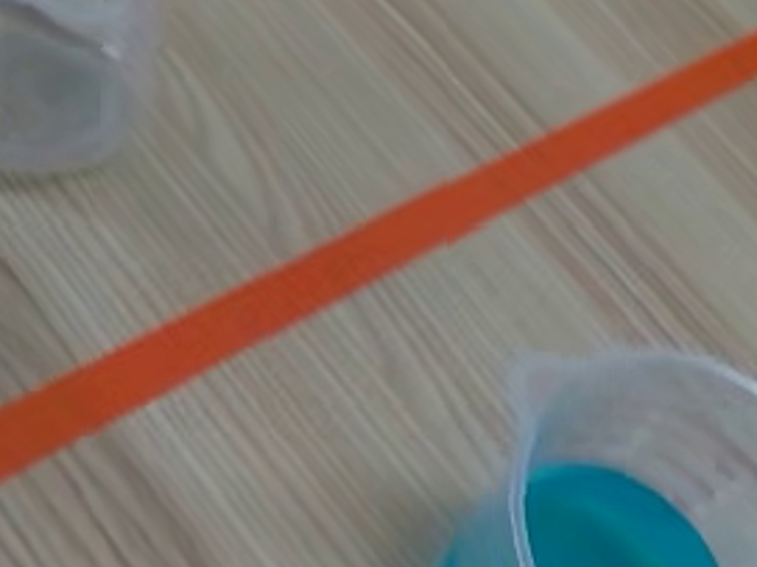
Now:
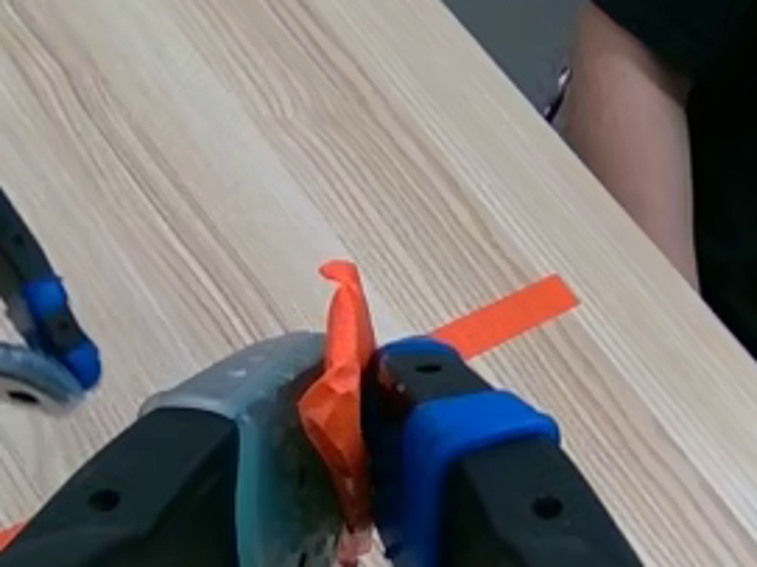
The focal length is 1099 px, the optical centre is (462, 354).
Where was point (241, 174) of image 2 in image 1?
out of view
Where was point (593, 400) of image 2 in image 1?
out of view
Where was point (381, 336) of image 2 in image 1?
[599, 87]
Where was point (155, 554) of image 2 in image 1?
on the gripper
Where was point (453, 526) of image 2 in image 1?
on the gripper
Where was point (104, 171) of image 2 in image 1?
out of view
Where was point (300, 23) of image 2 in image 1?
out of view
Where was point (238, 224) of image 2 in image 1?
out of view
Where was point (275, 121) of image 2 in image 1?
out of view
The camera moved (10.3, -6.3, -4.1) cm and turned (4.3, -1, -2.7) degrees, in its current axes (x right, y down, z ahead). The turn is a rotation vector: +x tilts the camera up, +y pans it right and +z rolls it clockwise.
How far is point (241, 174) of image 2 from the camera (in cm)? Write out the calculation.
In image 1: out of view, so can't triangulate
Depth by eye: about 51.2 cm
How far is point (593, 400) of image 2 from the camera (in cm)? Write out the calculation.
In image 1: out of view, so can't triangulate
Depth by eye: about 50.4 cm
